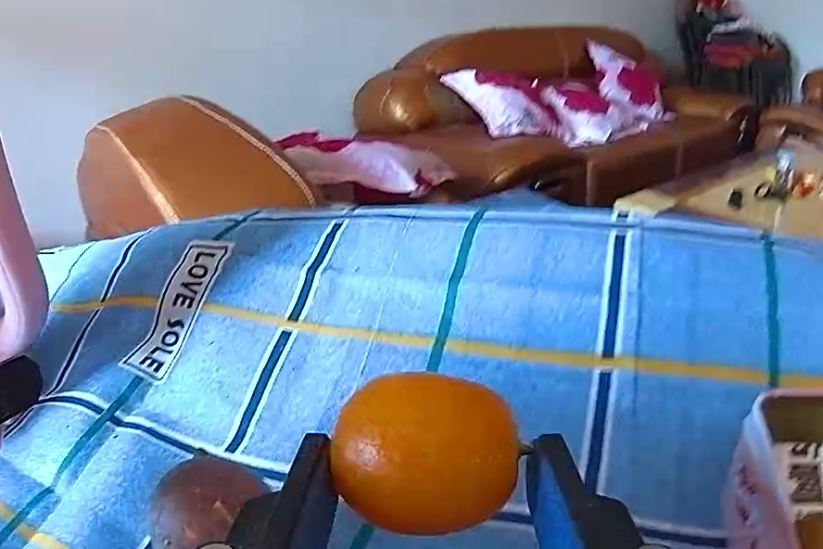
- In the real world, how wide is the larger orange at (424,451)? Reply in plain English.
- Somewhere near 1.4 in.
